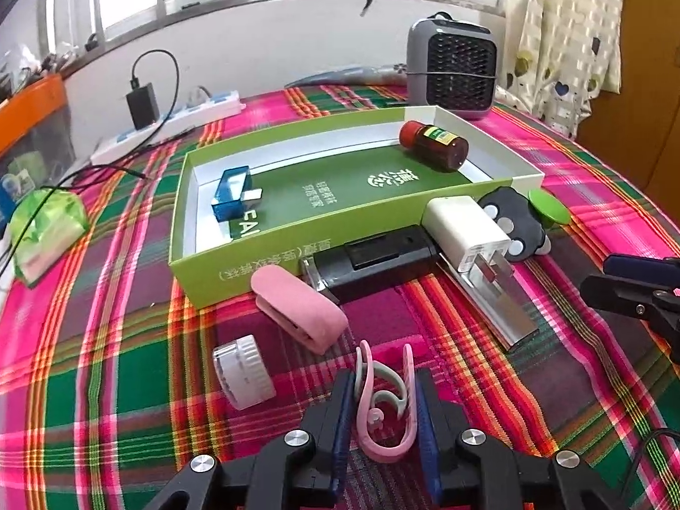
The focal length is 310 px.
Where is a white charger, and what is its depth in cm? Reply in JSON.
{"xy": [458, 223], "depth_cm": 15.2}
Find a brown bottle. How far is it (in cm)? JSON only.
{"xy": [438, 148], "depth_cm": 22.6}
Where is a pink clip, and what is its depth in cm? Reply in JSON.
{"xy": [306, 315], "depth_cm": 12.6}
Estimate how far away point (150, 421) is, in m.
0.109
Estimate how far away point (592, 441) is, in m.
0.110
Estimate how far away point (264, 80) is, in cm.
50.7
